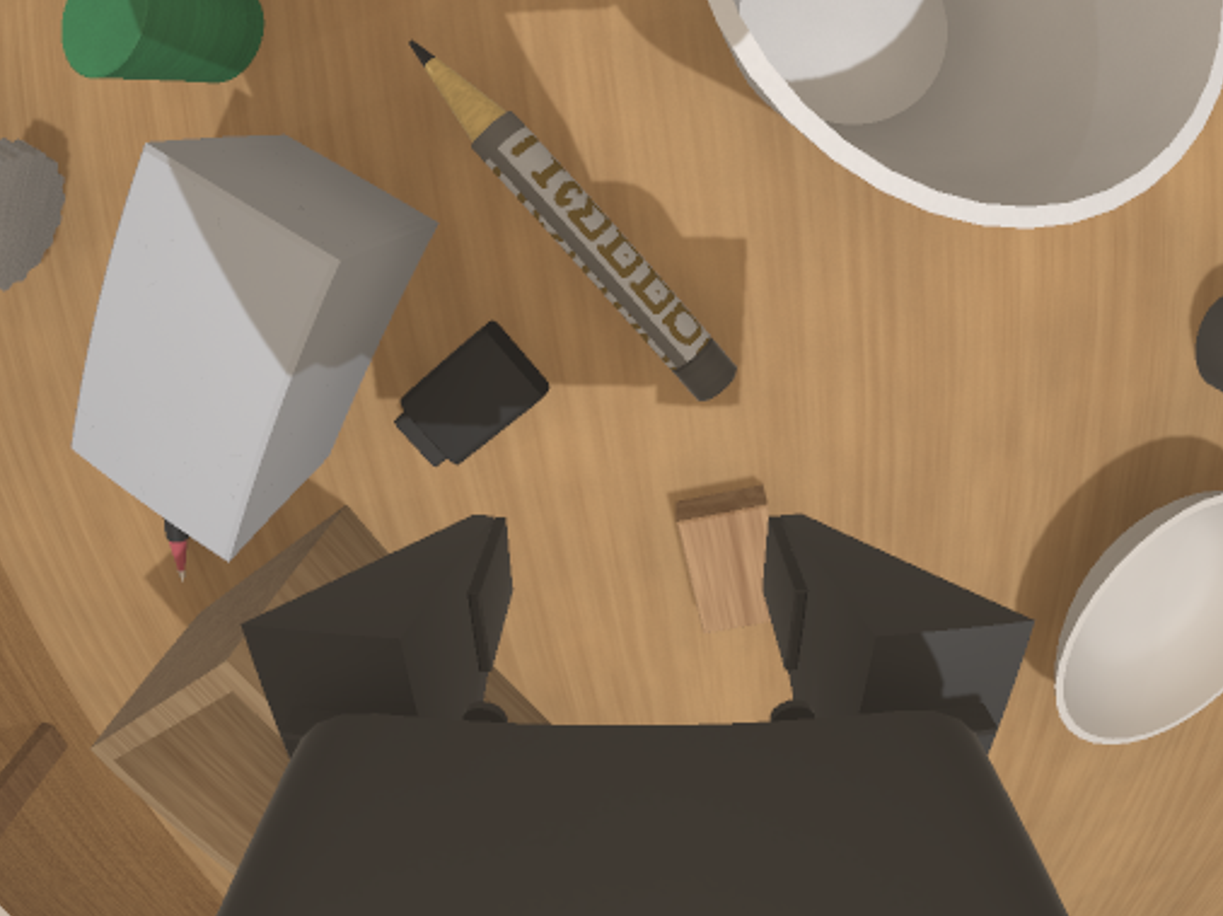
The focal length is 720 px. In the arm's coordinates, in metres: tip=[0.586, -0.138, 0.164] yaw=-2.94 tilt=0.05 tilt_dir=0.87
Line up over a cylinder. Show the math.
Cylinder: pixel (158, 22)
Where the gripper would land: (646, 423)
Offset right in the picture ≈ -0.107 m
Offset up in the picture ≈ 0.114 m
Picture right, in the arm's axes = (cos(yaw), sin(yaw)) = (cos(-2.94), sin(-2.94)) = (-0.980, -0.200)
Picture up, in the arm's axes = (-sin(yaw), cos(yaw)) = (0.200, -0.980)
Move = offset right × picture right + offset up × picture up = -0.107 × (-0.980, -0.200) + 0.114 × (0.200, -0.980) = (0.128, -0.090) m
Target = tip + move = (0.586, -0.138) + (0.128, -0.090) = (0.714, -0.228) m
Distance to move = √(0.128² + (-0.090)²) = 0.156 m
Lined up before moving (within 0.02 m)? 0.156 ≥ 0.02, so no
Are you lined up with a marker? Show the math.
Marker: pixel (586, 233)
Where the gripper would land: (646, 423)
Offset right in the picture ≈ -0.013 m
Offset up in the picture ≈ 0.055 m
Picture right, in the arm's axes = (cos(yaw), sin(yaw)) = (cos(-2.94), sin(-2.94)) = (-0.980, -0.200)
Picture up, in the arm's axes = (-sin(yaw), cos(yaw)) = (0.200, -0.980)
Move = offset right × picture right + offset up × picture up = -0.013 × (-0.980, -0.200) + 0.055 × (0.200, -0.980) = (0.024, -0.051) m
Target = tip + move = (0.586, -0.138) + (0.024, -0.051) = (0.610, -0.189) m
Distance to move = √(0.024² + (-0.051)²) = 0.056 m
Lined up (within 0.02 m)? 0.056 ≥ 0.02, so no
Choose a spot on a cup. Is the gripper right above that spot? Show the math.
Cup: pixel (972, 6)
Where the gripper would land: (646, 423)
Offset right in the picture ≈ 0.080 m
Offset up in the picture ≈ 0.115 m
Picture right, in the arm's axes = (cos(yaw), sin(yaw)) = (cos(-2.94), sin(-2.94)) = (-0.980, -0.200)
Picture up, in the arm's axes = (-sin(yaw), cos(yaw)) = (0.200, -0.980)
Move = offset right × picture right + offset up × picture up = 0.080 × (-0.980, -0.200) + 0.115 × (0.200, -0.980) = (-0.055, -0.129) m
Target = tip + move = (0.586, -0.138) + (-0.055, -0.129) = (0.531, -0.267) m
Distance to move = √((-0.055)² + (-0.129)²) = 0.140 m
Lined up (within 0.02 m)? 0.140 ≥ 0.02, so no
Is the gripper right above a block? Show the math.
Block: pixel (726, 557)
Where the gripper would land: (646, 423)
Offset right in the picture ≈ 0.023 m
Offset up in the picture ≈ -0.035 m
Picture right, in the arm's axes = (cos(yaw), sin(yaw)) = (cos(-2.94), sin(-2.94)) = (-0.980, -0.200)
Picture up, in the arm's axes = (-sin(yaw), cos(yaw)) = (0.200, -0.980)
Move = offset right × picture right + offset up × picture up = 0.023 × (-0.980, -0.200) + (-0.035) × (0.200, -0.980) = (-0.030, 0.030) m
Target = tip + move = (0.586, -0.138) + (-0.030, 0.030) = (0.556, -0.108) m
Distance to move = √((-0.030)² + 0.030²) = 0.042 m
Lined up (within 0.02 m)? 0.042 ≥ 0.02, so no
